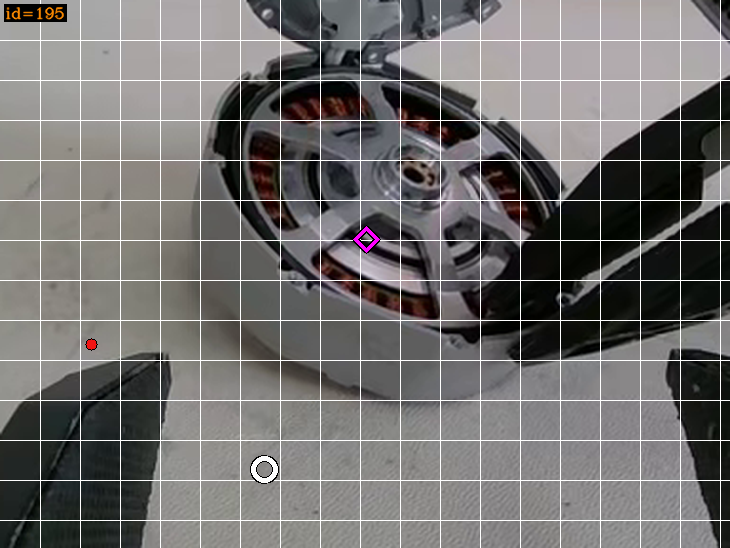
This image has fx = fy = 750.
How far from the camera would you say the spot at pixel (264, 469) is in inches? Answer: 5.8 in
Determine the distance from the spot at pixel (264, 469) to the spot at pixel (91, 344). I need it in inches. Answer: 2.0 in
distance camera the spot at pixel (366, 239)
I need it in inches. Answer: 6.6 in
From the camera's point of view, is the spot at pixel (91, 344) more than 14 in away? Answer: nope
